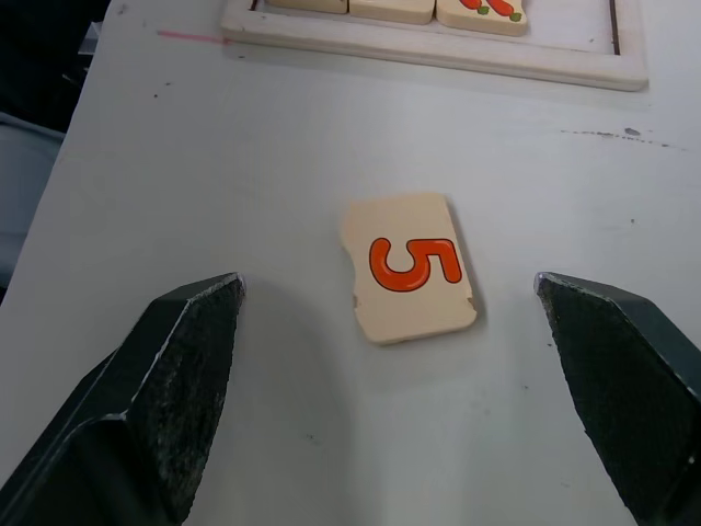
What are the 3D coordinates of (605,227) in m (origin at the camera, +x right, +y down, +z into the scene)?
(0.066, -0.009, 0.111)

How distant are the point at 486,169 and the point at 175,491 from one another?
4.01 inches

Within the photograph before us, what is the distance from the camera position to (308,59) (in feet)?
0.423

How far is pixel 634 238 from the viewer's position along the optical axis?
0.110m

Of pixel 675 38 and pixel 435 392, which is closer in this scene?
pixel 435 392

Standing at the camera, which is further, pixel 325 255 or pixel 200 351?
pixel 325 255

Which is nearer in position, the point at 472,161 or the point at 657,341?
the point at 657,341

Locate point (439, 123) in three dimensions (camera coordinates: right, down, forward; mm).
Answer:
(25, -39, 122)

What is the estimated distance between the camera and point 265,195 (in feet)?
0.371

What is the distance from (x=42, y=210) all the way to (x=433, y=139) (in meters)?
0.107

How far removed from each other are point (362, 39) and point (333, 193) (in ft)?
0.165

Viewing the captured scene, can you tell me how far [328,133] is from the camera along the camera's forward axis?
0.120 metres

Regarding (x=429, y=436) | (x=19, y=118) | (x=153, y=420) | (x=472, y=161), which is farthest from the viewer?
(x=19, y=118)

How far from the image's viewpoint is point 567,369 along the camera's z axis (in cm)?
9.2

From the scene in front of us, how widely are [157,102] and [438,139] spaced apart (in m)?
0.082

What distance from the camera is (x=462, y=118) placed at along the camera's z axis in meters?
0.123

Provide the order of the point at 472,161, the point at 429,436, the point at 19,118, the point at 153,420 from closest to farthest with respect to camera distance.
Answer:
the point at 153,420, the point at 429,436, the point at 472,161, the point at 19,118

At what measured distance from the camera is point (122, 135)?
0.392ft

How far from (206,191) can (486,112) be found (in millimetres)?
82

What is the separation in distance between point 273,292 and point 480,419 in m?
0.055

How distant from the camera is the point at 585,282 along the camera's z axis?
0.310 feet

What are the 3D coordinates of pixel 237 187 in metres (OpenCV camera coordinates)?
(-0.030, -0.019, 0.114)

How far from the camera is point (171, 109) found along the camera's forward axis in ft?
0.403
